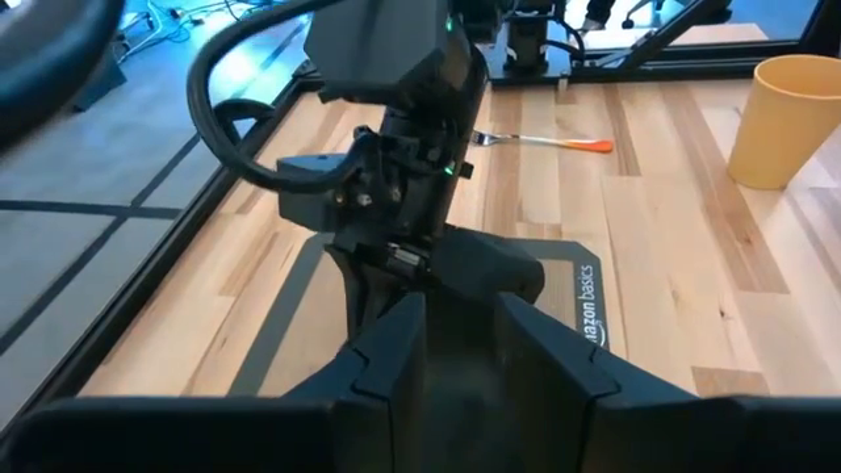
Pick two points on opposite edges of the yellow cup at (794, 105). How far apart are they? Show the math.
Actual size ≈ 12.2 cm
Endpoints: (771, 188), (809, 56)
Apparent size = √((809 - 771)² + (188 - 56)²) = 137 px
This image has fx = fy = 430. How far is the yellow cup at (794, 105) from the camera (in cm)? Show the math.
Distance from the camera = focal length · actual size / apparent size = 430 · 12.2 / 137 = 38.3 cm
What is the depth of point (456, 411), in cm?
29.9
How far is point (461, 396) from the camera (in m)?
0.304
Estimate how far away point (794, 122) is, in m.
0.365
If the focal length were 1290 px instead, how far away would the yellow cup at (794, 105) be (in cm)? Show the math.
Distance from the camera = focal length · actual size / apparent size = 1290 · 12.2 / 137 = 114.9 cm
